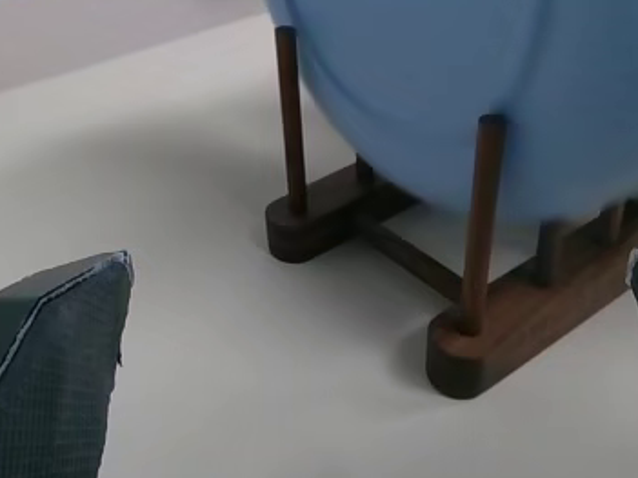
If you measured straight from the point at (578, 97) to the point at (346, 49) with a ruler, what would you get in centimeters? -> 8.8 cm
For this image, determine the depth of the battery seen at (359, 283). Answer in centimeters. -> Can't see any battery
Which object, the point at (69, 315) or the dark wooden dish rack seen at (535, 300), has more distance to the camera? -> The dark wooden dish rack seen at (535, 300)
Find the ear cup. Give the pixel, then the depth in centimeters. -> No ear cup in view
